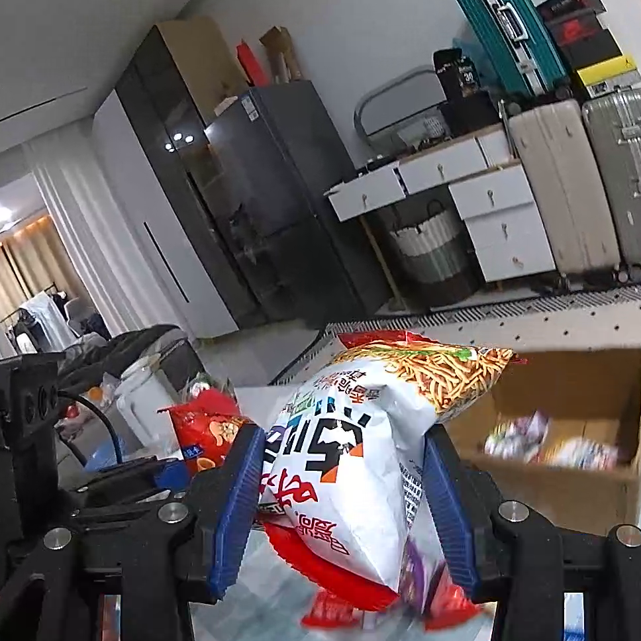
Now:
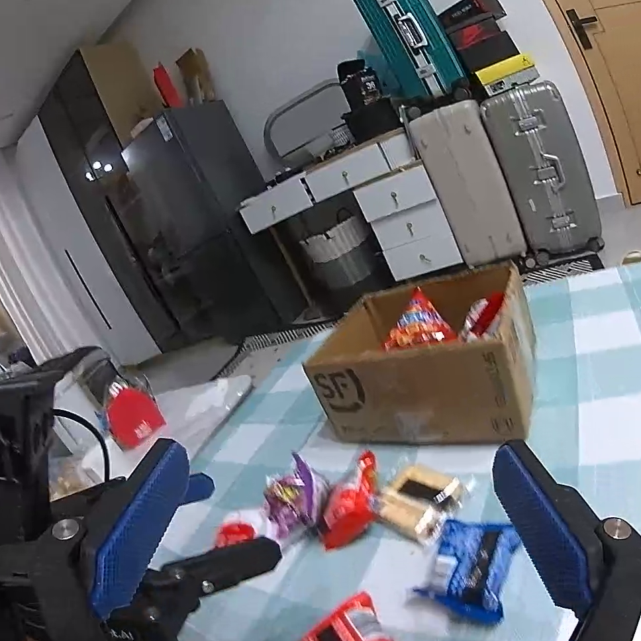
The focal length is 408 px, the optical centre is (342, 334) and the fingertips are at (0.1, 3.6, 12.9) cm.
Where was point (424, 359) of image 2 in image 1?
[558, 473]
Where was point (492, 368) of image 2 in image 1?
[622, 490]
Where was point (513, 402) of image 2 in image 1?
[632, 513]
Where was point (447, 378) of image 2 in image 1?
[575, 486]
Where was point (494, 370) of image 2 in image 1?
[623, 492]
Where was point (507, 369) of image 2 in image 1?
[634, 490]
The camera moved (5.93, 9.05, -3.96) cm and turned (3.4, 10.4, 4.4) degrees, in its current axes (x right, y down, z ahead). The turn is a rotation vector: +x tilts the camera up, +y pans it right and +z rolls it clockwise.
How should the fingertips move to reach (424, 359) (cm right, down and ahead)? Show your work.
In image 1: (558, 473)
Lens distortion: too large to triangulate
Estimated depth ≈ 34.3 cm
Right of the camera = (x - centre x) × depth / focal length = (424 - 342) × 34.3 / 408 = 6.9 cm
Down from the camera = (y - centre y) × depth / focal length = (359 - 334) × 34.3 / 408 = 2.1 cm
Offset = (right, down, depth) - fingertips = (6.9, 2.1, 34.3) - (0.1, 3.6, 12.9) = (6.8, -1.5, 21.4) cm
Would closing now pinch that exact spot? no
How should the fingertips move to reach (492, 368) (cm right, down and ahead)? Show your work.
In image 1: (622, 490)
Lens distortion: too large to triangulate
Estimated depth ≈ 31.3 cm
Right of the camera ≈ 12.1 cm
Down from the camera ≈ 2.8 cm
Offset = (right, down, depth) - fingertips = (12.1, 2.8, 31.3) - (0.1, 3.6, 12.9) = (12.0, -0.8, 18.4) cm
Would closing now pinch that exact spot? no
